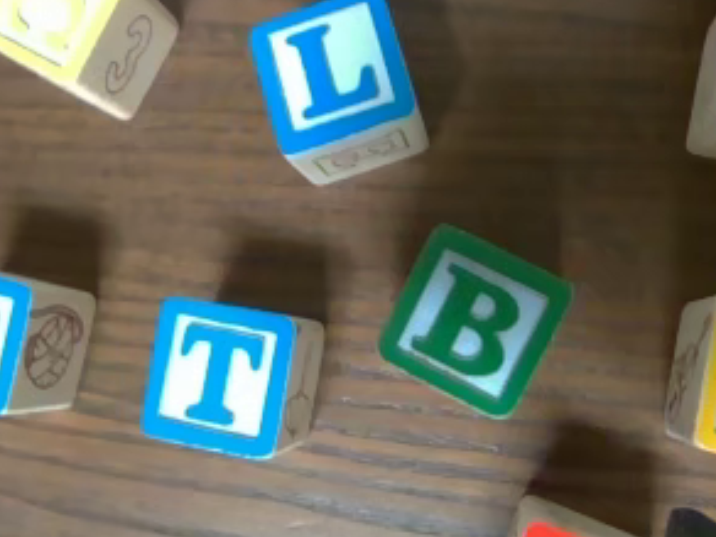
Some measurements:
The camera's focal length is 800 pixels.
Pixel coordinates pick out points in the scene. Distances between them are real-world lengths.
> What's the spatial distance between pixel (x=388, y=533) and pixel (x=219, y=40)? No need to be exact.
5 in
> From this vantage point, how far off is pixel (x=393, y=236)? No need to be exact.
8 in
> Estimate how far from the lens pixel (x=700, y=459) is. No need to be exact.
7 in
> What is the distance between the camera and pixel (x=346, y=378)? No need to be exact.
8 in
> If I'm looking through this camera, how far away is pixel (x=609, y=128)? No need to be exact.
7 in
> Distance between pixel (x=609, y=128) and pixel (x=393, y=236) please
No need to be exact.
2 in
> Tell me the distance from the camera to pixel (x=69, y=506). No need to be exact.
8 in
